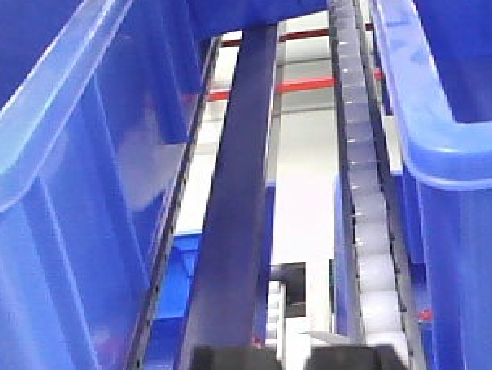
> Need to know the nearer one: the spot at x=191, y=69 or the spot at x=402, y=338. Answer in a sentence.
Between the spot at x=191, y=69 and the spot at x=402, y=338, the one that comes first in depth is the spot at x=402, y=338.
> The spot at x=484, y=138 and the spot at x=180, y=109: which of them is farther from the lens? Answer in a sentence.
Of the spot at x=484, y=138 and the spot at x=180, y=109, the more distant from the viewpoint is the spot at x=180, y=109.
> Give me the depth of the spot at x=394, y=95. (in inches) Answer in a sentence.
The camera's distance to the spot at x=394, y=95 comes out to 12.2 inches.
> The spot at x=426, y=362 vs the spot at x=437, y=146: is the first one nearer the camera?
No
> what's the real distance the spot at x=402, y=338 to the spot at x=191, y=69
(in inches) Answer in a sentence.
The distance of the spot at x=402, y=338 from the spot at x=191, y=69 is about 14.6 inches.
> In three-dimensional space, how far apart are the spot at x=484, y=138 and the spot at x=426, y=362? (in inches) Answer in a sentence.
The straight-line distance between the spot at x=484, y=138 and the spot at x=426, y=362 is 6.9 inches.
